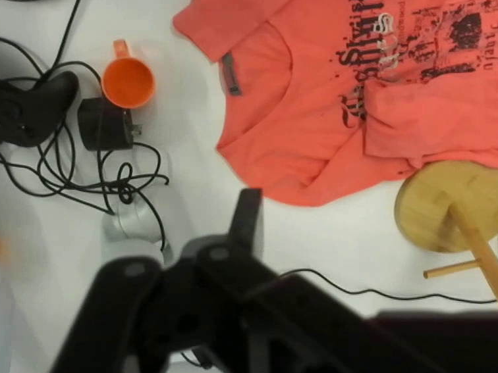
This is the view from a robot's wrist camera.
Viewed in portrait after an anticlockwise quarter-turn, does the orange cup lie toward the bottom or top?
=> Bottom
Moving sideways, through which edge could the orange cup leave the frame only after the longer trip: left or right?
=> Right
